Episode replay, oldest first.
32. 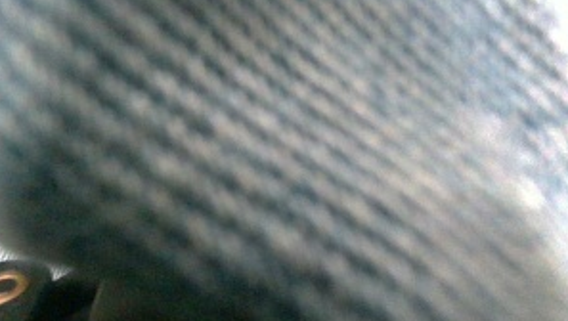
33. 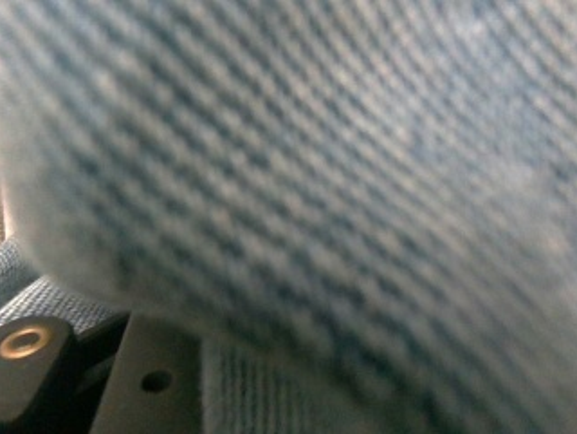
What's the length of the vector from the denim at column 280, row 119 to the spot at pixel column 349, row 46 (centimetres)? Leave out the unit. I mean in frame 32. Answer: 1.6
